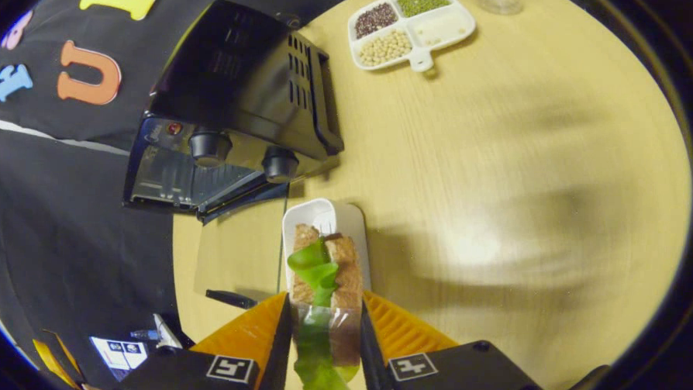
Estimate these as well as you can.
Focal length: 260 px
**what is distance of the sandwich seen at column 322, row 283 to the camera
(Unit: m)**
0.121 m

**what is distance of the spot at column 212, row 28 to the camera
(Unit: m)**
0.174 m

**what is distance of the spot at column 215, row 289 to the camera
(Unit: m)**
0.470 m

